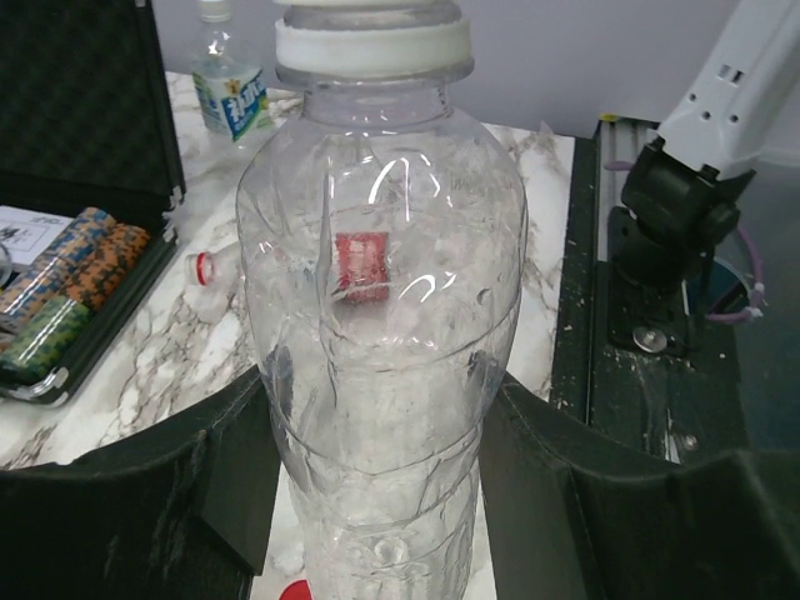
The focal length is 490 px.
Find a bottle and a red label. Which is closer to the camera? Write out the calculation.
Bottle: pixel (226, 63), depth ≈ 47.2 cm
Red label: pixel (363, 250), depth ≈ 7.7 cm
Depths: 7.7 < 47.2
Answer: red label
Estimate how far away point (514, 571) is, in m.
0.095
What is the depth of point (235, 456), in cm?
9.6
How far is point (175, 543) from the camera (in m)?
0.071
